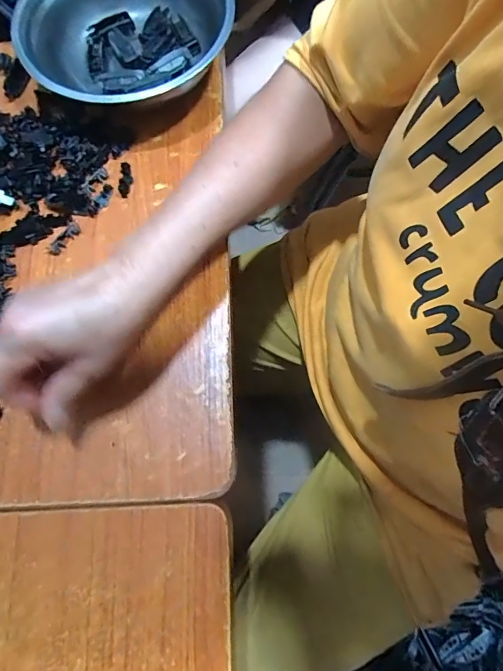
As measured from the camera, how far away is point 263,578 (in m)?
0.430

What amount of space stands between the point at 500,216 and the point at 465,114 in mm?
54

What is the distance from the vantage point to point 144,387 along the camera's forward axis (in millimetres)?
358

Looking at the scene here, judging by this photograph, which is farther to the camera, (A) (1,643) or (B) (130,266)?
(A) (1,643)

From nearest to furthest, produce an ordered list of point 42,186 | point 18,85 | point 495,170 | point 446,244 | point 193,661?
1. point 495,170
2. point 446,244
3. point 193,661
4. point 42,186
5. point 18,85

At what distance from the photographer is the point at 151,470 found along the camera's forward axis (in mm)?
341

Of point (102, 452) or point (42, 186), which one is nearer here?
point (102, 452)

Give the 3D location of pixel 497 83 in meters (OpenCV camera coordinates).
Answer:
(0.114, -0.117, 0.188)

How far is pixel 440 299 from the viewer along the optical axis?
0.244 meters

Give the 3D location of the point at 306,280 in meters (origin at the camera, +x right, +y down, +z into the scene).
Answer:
(0.059, -0.061, 0.454)

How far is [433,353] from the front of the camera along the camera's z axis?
0.815 ft

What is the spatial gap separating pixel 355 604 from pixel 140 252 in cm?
36.0

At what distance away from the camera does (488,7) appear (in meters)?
0.179

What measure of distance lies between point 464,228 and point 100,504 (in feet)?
1.036

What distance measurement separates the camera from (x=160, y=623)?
1.045 feet

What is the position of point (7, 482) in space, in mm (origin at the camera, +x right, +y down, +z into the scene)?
(-189, 113, 345)

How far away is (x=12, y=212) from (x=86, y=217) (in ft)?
0.240

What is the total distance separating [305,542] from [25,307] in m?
0.337

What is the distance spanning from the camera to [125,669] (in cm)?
31.3

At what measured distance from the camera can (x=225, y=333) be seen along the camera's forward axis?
14.28 inches

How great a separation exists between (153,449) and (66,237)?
0.685ft

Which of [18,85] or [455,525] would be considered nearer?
[455,525]

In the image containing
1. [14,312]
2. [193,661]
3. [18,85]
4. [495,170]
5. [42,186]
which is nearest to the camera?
[495,170]
